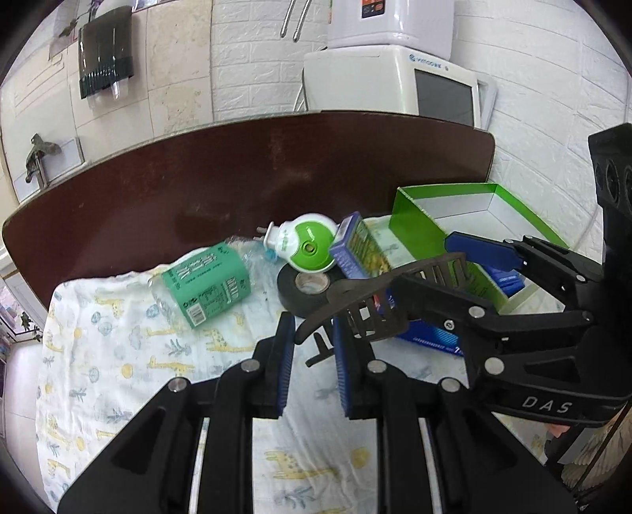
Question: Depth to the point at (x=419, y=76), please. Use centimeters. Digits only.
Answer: 25.5

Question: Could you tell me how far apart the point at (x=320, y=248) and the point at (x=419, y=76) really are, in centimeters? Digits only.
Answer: 29.7

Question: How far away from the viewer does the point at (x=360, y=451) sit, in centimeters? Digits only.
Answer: 13.9

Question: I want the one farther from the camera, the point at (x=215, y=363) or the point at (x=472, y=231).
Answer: point at (x=472, y=231)

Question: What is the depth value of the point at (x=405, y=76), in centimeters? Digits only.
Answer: 25.0

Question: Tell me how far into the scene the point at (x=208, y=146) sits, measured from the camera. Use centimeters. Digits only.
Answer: 19.4

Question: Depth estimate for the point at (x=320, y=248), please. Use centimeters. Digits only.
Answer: 22.3

